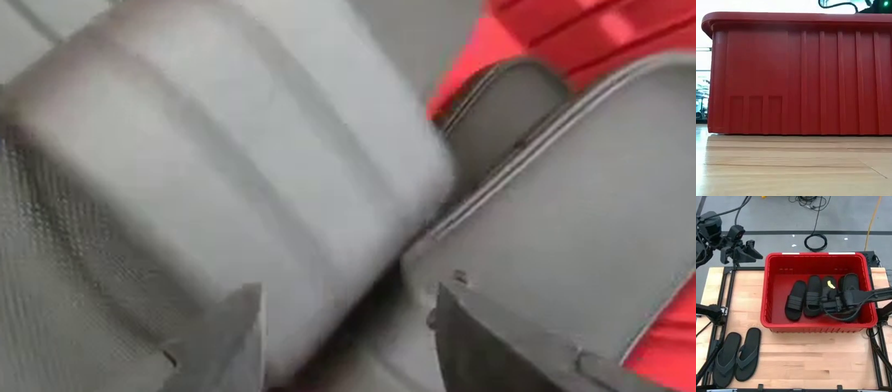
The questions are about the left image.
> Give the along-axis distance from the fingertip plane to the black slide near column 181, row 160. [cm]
4.1 centimeters
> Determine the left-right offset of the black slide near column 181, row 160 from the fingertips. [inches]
1.6 inches left
